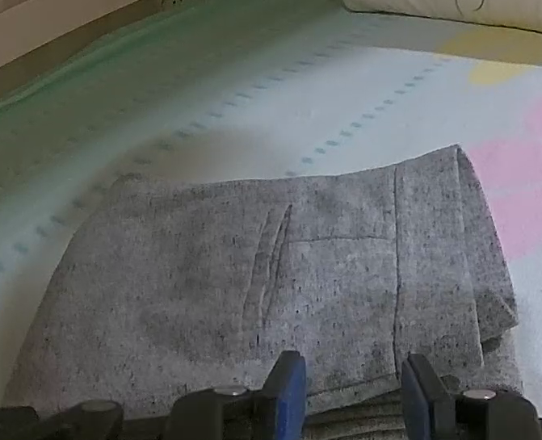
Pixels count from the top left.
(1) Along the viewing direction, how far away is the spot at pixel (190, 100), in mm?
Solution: Roughly 670 millimetres.
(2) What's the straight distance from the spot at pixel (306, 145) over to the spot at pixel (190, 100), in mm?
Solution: Roughly 201 millimetres.
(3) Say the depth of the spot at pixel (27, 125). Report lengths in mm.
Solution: Roughly 730 millimetres.
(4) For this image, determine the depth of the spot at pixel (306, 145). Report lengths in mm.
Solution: Roughly 527 millimetres.
